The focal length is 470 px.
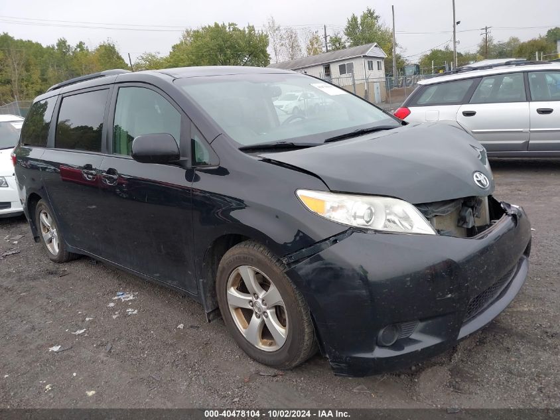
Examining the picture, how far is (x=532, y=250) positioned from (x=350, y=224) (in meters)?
2.64

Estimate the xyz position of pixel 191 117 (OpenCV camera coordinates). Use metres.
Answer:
(-0.55, -0.57, 2.87)

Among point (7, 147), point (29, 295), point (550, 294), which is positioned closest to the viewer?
point (550, 294)

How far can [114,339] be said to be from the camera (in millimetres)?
3243

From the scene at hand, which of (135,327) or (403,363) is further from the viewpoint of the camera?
(135,327)

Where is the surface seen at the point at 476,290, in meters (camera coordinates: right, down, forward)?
(0.95, 0.39, 2.25)

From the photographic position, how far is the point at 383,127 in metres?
3.35

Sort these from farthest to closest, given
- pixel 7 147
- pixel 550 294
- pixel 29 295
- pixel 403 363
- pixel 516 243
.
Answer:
1. pixel 7 147
2. pixel 29 295
3. pixel 550 294
4. pixel 516 243
5. pixel 403 363

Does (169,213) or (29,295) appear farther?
(29,295)

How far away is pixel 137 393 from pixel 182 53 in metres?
58.0

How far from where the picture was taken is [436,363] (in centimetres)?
259

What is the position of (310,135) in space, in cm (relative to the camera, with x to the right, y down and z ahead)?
(19, -48, 299)

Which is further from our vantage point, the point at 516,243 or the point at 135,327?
the point at 135,327

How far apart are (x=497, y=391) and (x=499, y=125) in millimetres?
5669

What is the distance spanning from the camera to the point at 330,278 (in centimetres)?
216

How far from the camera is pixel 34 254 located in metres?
5.51

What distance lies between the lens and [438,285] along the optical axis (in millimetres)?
2140

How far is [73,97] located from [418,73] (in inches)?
1650

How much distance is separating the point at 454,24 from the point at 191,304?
4679cm

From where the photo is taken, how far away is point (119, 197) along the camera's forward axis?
3352mm

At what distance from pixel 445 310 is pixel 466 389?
489 millimetres

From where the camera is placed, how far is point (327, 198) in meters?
2.27

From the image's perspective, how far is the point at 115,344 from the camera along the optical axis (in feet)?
10.4
